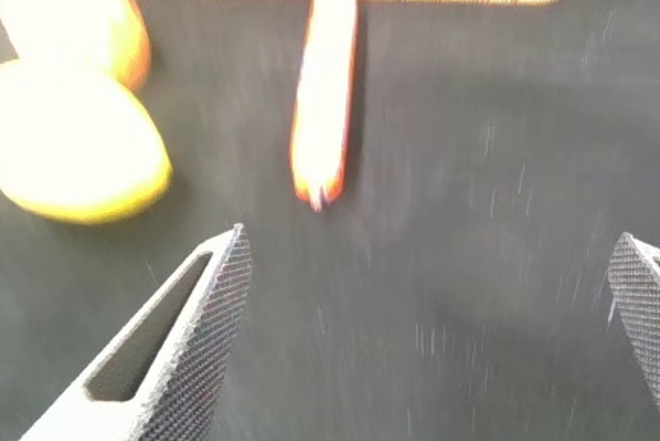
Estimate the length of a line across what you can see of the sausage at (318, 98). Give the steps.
Physical span ~ 3.4 cm
Opposite edges: (295, 96), (353, 103)
Apparent span = sqrt((353 - 295)**2 + (103 - 96)**2) = 58 px
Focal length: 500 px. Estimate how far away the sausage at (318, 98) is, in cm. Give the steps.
Depth = focal length * physical span / apparent span = 500 * 3.4 / 58 = 29.3 cm
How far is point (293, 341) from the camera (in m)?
0.236
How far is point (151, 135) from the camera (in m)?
0.260
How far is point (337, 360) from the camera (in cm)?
23.2
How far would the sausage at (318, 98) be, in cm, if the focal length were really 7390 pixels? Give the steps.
Depth = focal length * physical span / apparent span = 7390 * 3.4 / 58 = 433.2 cm
